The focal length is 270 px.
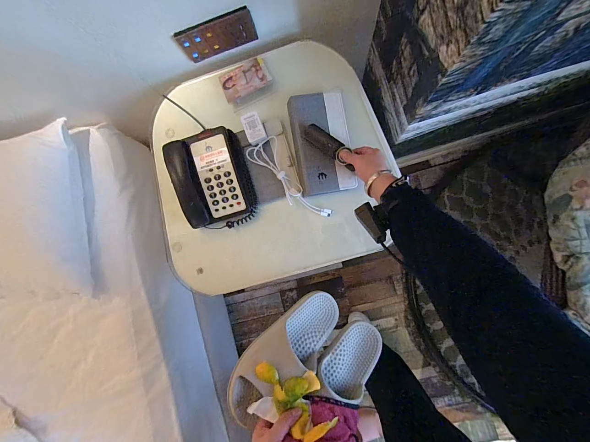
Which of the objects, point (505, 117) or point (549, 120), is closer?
point (549, 120)

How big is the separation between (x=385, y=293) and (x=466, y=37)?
954 mm

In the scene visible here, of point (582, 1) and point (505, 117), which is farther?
point (505, 117)

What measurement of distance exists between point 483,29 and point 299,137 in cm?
35.0

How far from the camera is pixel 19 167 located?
2.299 ft

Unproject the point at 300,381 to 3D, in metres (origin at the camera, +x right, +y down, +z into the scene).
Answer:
(0.009, 0.269, 0.448)

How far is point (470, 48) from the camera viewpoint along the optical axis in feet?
1.321

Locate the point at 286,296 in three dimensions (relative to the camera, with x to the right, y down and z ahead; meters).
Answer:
(-0.039, 0.333, 1.179)

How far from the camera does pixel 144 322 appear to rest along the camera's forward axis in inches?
28.76

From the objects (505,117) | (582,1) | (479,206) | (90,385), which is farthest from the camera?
(479,206)

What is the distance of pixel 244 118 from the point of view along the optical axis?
2.012 feet

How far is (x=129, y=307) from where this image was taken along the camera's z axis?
2.367 feet

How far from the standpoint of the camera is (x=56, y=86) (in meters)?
0.689

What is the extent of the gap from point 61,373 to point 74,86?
0.792 meters

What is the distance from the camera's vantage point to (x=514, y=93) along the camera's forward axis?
65.8cm

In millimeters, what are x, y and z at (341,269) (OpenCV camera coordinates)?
(201, 209, 1161)

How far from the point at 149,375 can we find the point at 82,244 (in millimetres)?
392

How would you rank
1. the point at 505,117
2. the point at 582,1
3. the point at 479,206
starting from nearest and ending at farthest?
the point at 582,1
the point at 505,117
the point at 479,206

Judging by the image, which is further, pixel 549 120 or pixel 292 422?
pixel 549 120

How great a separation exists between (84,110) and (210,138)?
0.430 m

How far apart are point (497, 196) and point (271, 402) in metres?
1.117

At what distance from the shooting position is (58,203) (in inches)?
27.77

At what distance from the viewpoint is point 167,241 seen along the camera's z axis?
680 millimetres
